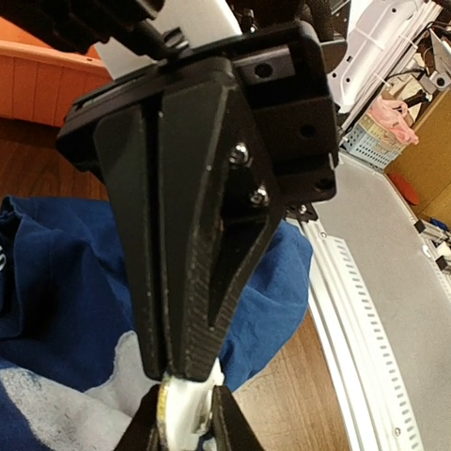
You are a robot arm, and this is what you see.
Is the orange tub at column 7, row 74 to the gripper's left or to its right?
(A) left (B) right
A

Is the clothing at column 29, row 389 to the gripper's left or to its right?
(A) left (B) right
A

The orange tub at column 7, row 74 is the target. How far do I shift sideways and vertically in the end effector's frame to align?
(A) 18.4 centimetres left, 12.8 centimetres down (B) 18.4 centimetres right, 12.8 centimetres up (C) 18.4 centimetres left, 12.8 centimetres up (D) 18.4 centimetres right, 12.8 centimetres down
C

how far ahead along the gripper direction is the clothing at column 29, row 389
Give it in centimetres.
0.8 centimetres

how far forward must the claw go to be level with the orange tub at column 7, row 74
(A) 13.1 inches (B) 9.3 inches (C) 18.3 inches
B

